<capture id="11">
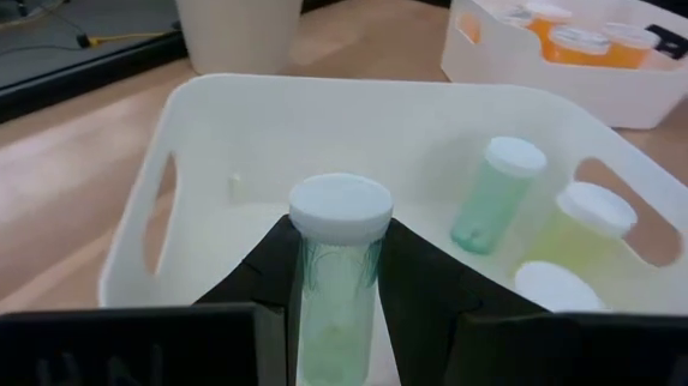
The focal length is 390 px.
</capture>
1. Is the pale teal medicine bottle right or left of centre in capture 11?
right
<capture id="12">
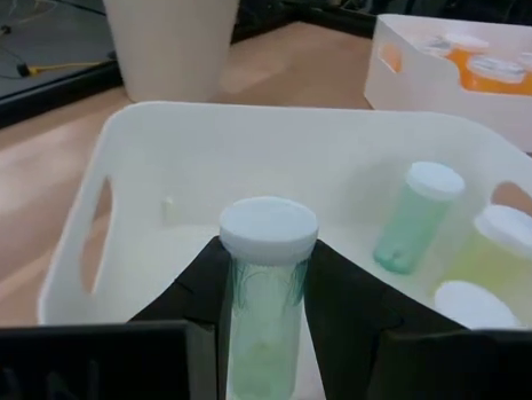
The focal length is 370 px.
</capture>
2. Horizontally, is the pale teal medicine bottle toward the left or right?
right
